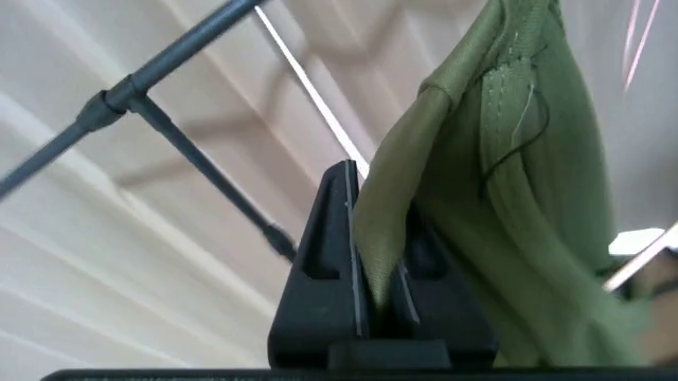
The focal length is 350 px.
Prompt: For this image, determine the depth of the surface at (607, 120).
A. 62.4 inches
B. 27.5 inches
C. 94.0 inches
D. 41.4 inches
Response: B. 27.5 inches

